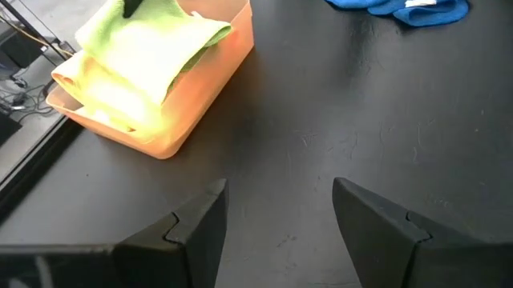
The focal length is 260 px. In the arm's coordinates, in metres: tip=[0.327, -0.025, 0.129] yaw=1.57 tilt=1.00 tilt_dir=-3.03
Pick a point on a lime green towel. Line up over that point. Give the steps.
Lime green towel: at (143, 46)
Spot straight below the gripper: (300, 265)
Gap right in the image ≈ -0.170 m
Gap up in the image ≈ 0.250 m
Image right, in the arm's axes = (cos(yaw), sin(yaw)) = (cos(1.57), sin(1.57)) = (0.001, 1.000)
Image up, in the arm's axes = (-sin(yaw), cos(yaw)) = (-1.000, 0.001)
Move = gap right · image right + gap up · image up = -0.170 · (0.001, 1.000) + 0.250 · (-1.000, 0.001) = (-0.250, -0.170) m
Goal = tip + move = (0.327, -0.025) + (-0.250, -0.170) = (0.077, -0.195) m
Distance to move = √((-0.250)² + (-0.170)²) = 0.302 m
Lined up already (within 0.02 m)? 0.302 ≥ 0.02, so no
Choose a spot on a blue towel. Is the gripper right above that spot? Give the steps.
Blue towel: at (421, 13)
Spot straight below the gripper: (300, 265)
Gap right in the image ≈ 0.197 m
Gap up in the image ≈ 0.306 m
Image right, in the arm's axes = (cos(yaw), sin(yaw)) = (cos(1.57), sin(1.57)) = (0.001, 1.000)
Image up, in the arm's axes = (-sin(yaw), cos(yaw)) = (-1.000, 0.001)
Move = gap right · image right + gap up · image up = 0.197 · (0.001, 1.000) + 0.306 · (-1.000, 0.001) = (-0.306, 0.197) m
Goal = tip + move = (0.327, -0.025) + (-0.306, 0.197) = (0.021, 0.172) m
Distance to move = √((-0.306)² + 0.197²) = 0.364 m
Lined up (within 0.02 m)? 0.364 ≥ 0.02, so no
